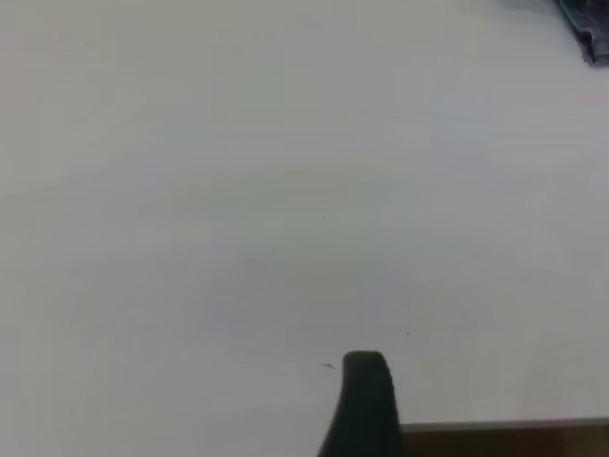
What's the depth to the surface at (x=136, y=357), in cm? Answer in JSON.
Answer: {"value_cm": 40.5}
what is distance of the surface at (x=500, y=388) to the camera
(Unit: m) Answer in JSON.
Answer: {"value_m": 0.383}
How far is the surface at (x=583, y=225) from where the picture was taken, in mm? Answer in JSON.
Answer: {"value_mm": 430}
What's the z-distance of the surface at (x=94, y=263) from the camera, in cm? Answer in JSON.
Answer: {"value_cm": 43.5}
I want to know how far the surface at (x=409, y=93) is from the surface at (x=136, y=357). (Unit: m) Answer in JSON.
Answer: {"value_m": 0.248}
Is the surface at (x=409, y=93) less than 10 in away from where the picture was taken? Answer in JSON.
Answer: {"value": false}
